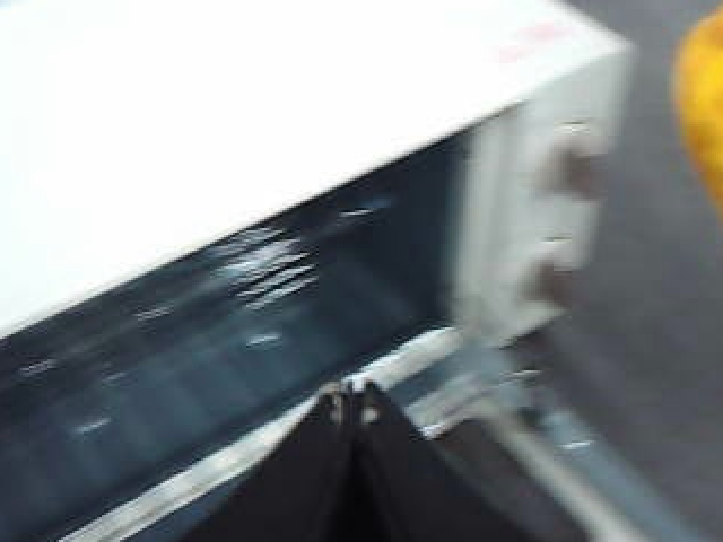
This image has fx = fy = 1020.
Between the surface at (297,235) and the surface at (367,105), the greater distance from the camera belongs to the surface at (297,235).
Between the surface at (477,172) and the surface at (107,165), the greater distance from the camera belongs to the surface at (477,172).
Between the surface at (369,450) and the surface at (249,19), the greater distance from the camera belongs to the surface at (249,19).
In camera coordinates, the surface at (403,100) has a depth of 0.408 metres.
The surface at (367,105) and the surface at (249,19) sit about 0.081 metres from each other.
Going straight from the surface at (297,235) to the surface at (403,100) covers 0.186 metres.
